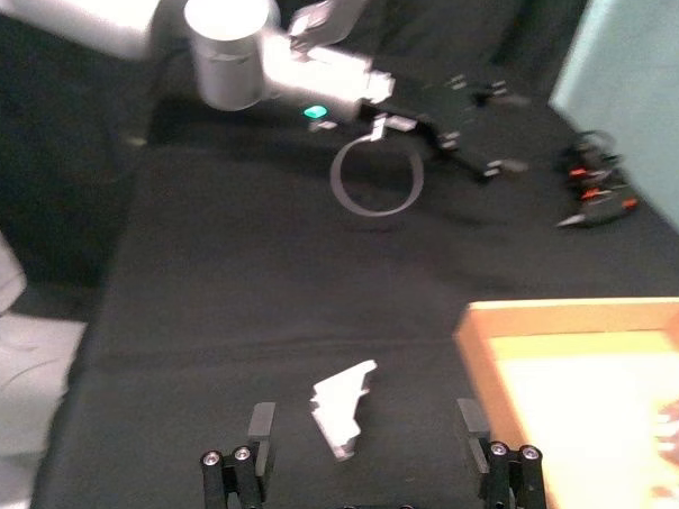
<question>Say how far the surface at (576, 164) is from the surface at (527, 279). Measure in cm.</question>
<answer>20.9</answer>
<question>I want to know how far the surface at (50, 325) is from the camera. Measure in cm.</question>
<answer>113.7</answer>
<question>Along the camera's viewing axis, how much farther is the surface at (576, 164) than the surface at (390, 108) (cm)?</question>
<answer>16.9</answer>
